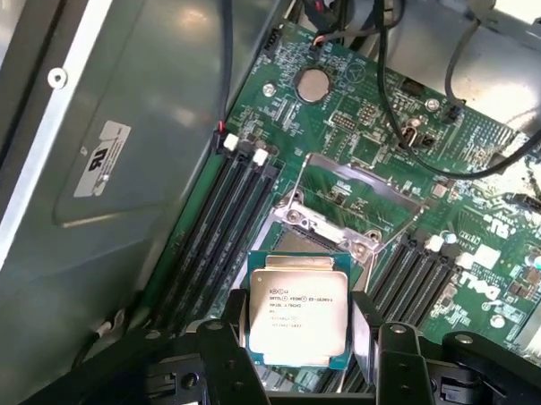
- Which one is farther, camera-wise: the case wall at (119, 164) or the surface at (49, 130)?
- the case wall at (119, 164)
- How far off is the cpu at (300, 305) from whoever took this picture? A rough figure will do. Say it as you would aloud.
- fourteen centimetres
- Depth estimate for the socket at (330, 226), please. A rough figure will do. Say it as you would aloud.
- twenty-two centimetres
- which is nearer, the surface at (28, 7) or the surface at (175, 62)
- the surface at (28, 7)
- What is the distance between the camera and the surface at (473, 268)? A rough figure will do. Say it as you would aloud.
- twenty-two centimetres
